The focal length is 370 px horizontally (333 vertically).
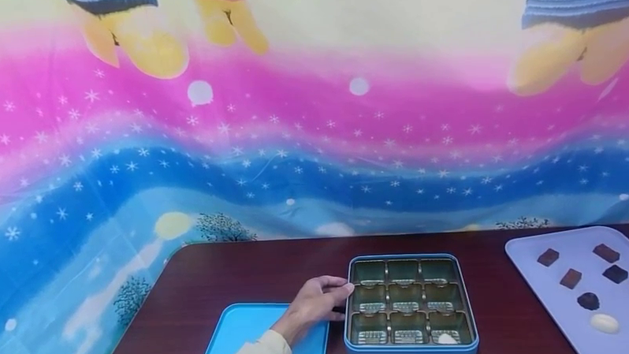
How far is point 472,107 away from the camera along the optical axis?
48.6 centimetres

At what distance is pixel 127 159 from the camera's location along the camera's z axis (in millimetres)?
699

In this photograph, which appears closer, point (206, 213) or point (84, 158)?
point (84, 158)

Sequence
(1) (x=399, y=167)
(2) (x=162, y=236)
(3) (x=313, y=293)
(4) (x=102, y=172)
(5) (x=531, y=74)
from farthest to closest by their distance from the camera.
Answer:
(2) (x=162, y=236) > (4) (x=102, y=172) > (1) (x=399, y=167) > (3) (x=313, y=293) > (5) (x=531, y=74)

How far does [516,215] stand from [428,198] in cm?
22.2

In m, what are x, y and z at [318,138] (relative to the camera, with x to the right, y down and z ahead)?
(0.007, -0.067, 0.592)

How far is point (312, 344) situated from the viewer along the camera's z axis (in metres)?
0.565

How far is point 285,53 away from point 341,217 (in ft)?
1.180

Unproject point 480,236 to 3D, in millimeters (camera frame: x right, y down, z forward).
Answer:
(335, 134, 718)

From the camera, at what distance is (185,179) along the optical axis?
718mm

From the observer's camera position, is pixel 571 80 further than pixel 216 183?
No

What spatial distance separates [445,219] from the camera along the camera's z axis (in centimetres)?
69.1

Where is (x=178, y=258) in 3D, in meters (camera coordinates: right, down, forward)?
(-0.276, 0.186, 0.778)

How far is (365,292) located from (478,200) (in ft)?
0.883

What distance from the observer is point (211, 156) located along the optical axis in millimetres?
638

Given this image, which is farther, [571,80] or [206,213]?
[206,213]

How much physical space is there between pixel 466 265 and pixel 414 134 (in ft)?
1.002

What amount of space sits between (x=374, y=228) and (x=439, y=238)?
0.503 ft

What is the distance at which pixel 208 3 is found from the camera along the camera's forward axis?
20.57 inches

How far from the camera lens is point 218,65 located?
0.570 meters

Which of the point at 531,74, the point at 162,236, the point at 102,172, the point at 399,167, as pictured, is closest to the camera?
the point at 531,74

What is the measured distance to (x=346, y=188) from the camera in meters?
0.652

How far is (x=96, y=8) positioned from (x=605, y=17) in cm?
60.6
